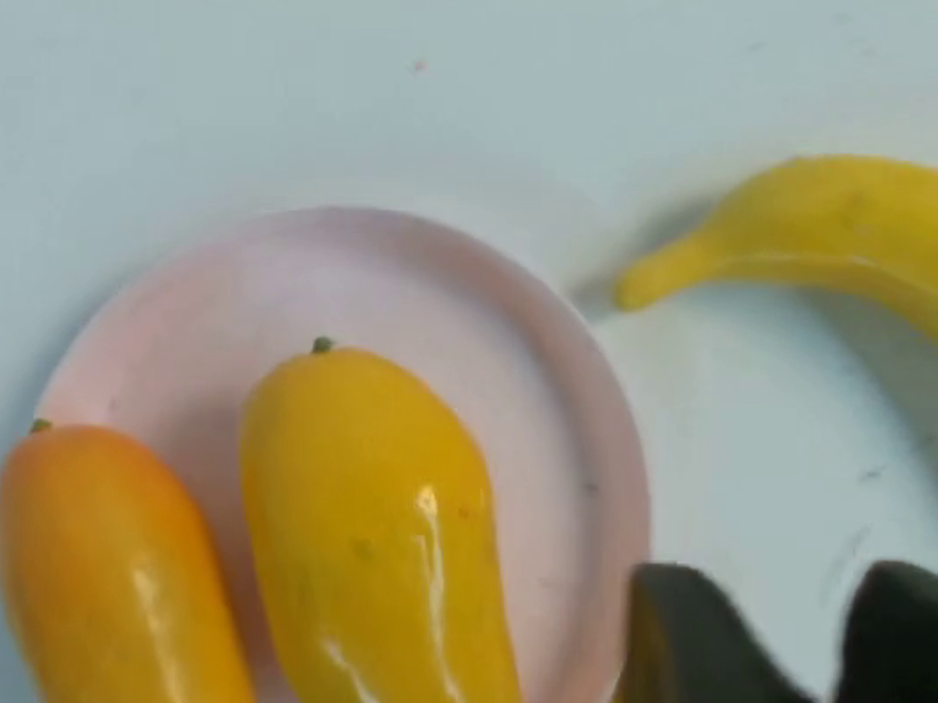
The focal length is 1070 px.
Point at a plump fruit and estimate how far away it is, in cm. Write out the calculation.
Location: (112, 589)
Edge pixels: (26, 658), (225, 602)
Size in pixels = √((225 − 26)² + (658 − 602)²) = 207 px
True size ≈ 5.1 cm
Depth = focal length × true size / size in pixels = 1070 × 5.1 / 207 = 26.4 cm
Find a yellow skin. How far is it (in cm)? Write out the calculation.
Location: (366, 486)
Edge pixels: (263, 587), (495, 552)
Size in pixels = √((495 − 263)² + (587 − 552)²) = 235 px
True size ≈ 6.0 cm
Depth = focal length × true size / size in pixels = 1070 × 6.0 / 235 = 27.3 cm
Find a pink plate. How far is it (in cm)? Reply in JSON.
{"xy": [163, 368], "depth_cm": 33.3}
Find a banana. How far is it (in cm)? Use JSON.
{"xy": [845, 223], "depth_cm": 27.8}
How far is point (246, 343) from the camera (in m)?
0.330
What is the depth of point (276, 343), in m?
0.328
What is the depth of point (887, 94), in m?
0.310
